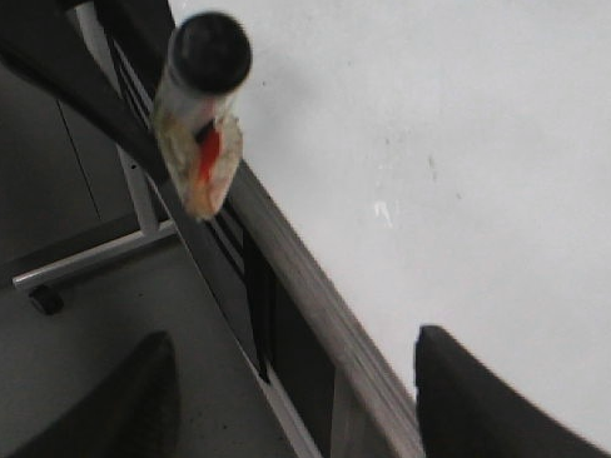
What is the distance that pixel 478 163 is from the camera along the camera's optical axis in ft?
0.83

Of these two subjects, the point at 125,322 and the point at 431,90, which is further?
the point at 125,322

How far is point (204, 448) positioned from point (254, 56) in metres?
0.96

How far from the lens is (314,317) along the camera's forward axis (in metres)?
0.27

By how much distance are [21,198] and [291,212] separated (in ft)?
3.44

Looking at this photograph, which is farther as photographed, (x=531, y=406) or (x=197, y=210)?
(x=197, y=210)

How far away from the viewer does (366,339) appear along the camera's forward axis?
26.2 cm

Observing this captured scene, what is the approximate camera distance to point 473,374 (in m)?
0.09

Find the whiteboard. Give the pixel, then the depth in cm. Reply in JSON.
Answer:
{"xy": [495, 106], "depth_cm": 25.4}

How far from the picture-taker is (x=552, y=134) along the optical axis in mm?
238

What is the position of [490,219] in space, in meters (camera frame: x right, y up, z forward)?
(0.074, 0.004, 0.245)

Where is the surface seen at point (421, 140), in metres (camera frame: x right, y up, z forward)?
(0.052, 0.039, 0.272)

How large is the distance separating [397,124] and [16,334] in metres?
1.25

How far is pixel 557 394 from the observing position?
0.713 feet

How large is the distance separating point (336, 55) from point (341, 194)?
0.254ft

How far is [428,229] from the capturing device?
260 millimetres

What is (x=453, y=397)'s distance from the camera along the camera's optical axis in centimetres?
9.1

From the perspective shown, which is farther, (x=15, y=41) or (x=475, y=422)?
(x=15, y=41)
